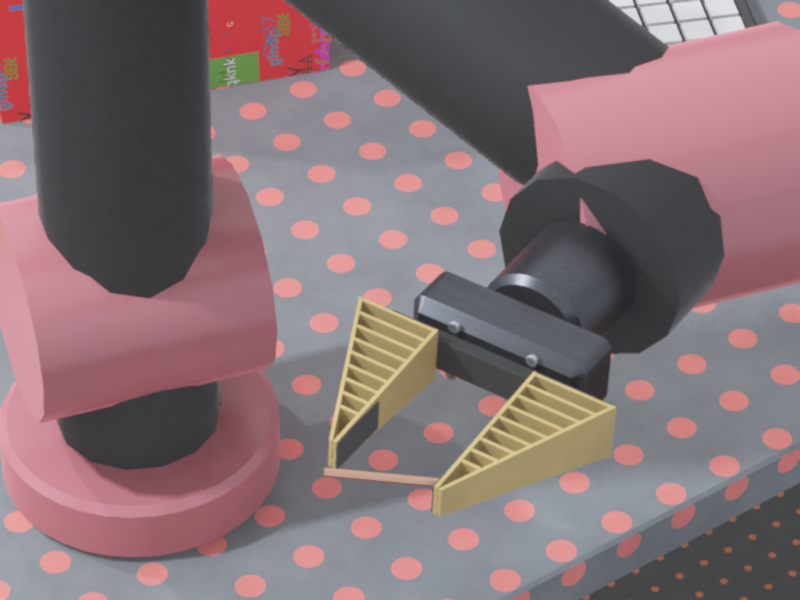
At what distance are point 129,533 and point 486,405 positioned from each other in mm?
208

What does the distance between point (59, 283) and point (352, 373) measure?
13.45 inches

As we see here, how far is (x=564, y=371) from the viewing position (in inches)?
50.76

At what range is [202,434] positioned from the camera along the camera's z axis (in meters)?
1.69

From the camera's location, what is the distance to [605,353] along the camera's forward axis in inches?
51.08

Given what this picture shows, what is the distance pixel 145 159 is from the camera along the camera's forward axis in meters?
1.55

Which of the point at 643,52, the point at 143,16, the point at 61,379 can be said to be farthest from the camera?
the point at 61,379

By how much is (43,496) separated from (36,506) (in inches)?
0.48

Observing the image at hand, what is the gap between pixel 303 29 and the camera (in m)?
1.96

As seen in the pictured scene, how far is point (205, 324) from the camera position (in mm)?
1624

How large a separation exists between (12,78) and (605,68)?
2.062 ft

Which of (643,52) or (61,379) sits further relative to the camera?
(61,379)

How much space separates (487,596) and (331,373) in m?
0.18

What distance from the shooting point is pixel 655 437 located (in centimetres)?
175.2

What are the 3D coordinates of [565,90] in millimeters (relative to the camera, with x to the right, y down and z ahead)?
(65, -82, 1364)

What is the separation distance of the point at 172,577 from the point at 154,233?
0.19m

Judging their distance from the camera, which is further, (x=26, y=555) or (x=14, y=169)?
(x=14, y=169)

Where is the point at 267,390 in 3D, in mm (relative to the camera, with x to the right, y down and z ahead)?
(-66, 45, 1728)

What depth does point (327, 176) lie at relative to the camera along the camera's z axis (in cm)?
190.9

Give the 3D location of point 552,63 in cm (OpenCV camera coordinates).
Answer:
(6.0, -9.3, 137.0)

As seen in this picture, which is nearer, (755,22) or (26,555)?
(26,555)

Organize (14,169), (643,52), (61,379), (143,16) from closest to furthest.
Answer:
(643,52) → (143,16) → (61,379) → (14,169)

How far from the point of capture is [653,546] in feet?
5.64
